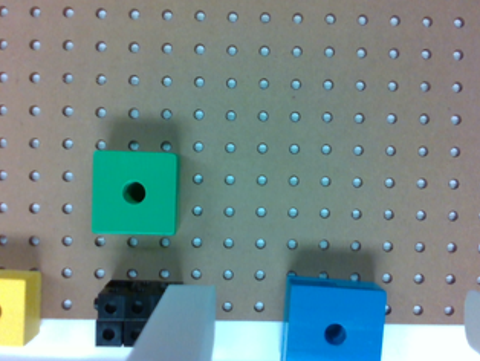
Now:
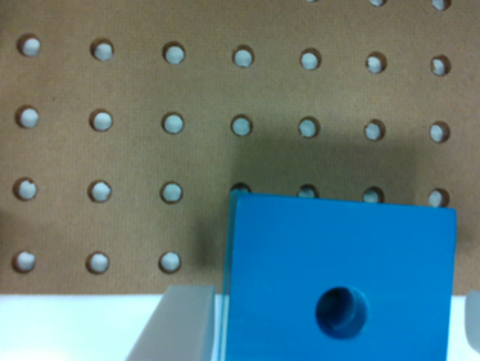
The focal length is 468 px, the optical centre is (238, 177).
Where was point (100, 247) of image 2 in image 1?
[228, 299]
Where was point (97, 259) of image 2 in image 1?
[226, 304]
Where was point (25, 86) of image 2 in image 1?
[196, 228]
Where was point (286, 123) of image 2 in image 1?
[313, 242]
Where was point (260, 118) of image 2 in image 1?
[301, 241]
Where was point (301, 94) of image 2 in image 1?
[320, 229]
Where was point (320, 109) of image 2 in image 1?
[329, 236]
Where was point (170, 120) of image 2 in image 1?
[259, 241]
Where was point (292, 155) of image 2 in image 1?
[316, 257]
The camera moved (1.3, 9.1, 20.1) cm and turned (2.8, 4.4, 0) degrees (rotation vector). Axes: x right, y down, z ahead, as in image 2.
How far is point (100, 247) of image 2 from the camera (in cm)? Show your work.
In image 1: (228, 299)
Lens distortion: small
With the camera's turn undone = (228, 299) rotated by (-2.8, -4.4, 0) degrees = (192, 324)
Parallax in x = 192 - 100 = 92 px
Pixels from centre = 192 - 238 = -46 px
Depth = (focal length * move right - pixels from centre * move ahead) / parallax = (468 * 1.3 - (-46) * 20.1) / 92 = (608.4 - (-924.6)) / 92 = 1533 / 92 = 16.7 cm
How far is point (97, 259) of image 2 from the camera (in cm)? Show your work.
In image 1: (226, 304)
Lens distortion: small
With the camera's turn undone = (226, 304) rotated by (-2.8, -4.4, 0) degrees = (189, 330)
Parallax in x = 189 - 97 = 92 px
Pixels from centre = 189 - 238 = -49 px
Depth = (focal length * move right - pixels from centre * move ahead) / parallax = (468 * 1.3 - (-49) * 20.1) / 92 = (608.4 - (-984.9)) / 92 = 1593.3 / 92 = 17.3 cm
